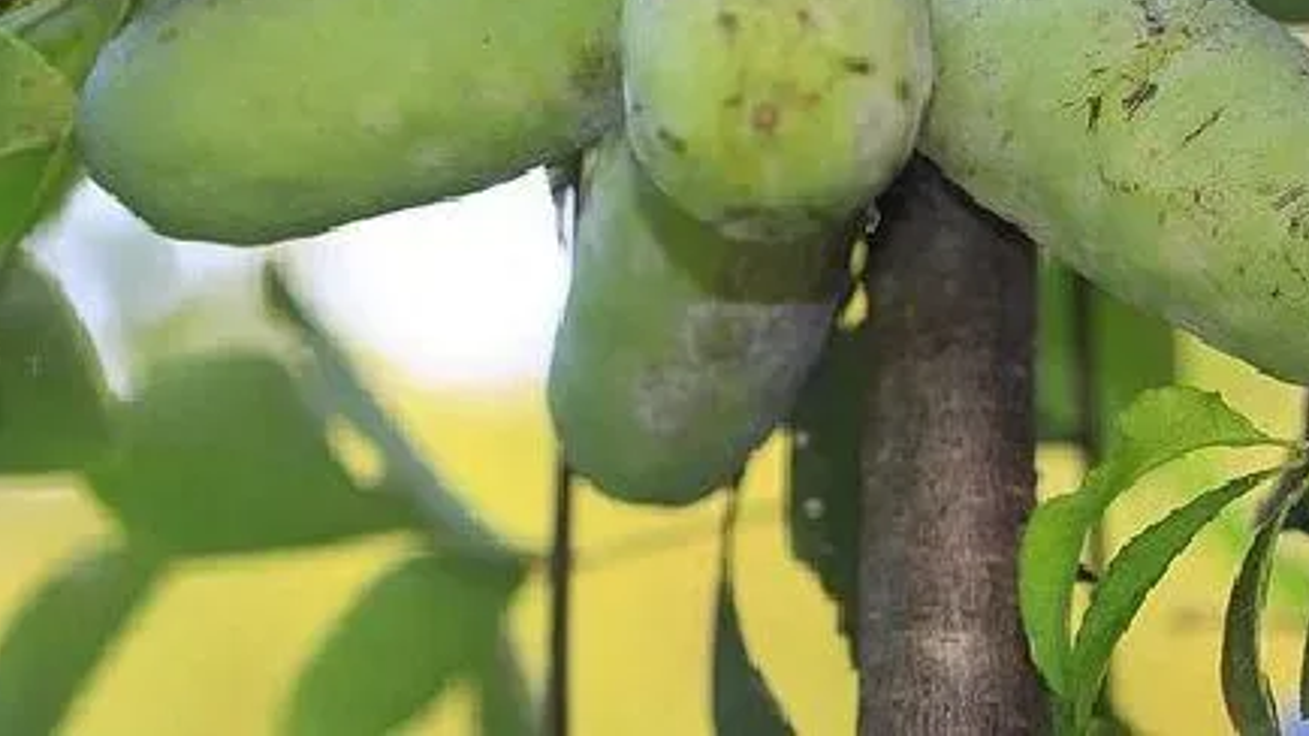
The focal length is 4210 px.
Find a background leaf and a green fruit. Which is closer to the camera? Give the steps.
Background leaf: at (230, 463), depth ≈ 101.2 cm
Green fruit: at (369, 70), depth ≈ 74.2 cm
Comparison: 74.2 < 101.2
Closer: green fruit
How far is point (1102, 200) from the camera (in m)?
0.712
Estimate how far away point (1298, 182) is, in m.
0.698
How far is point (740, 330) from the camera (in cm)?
79.6
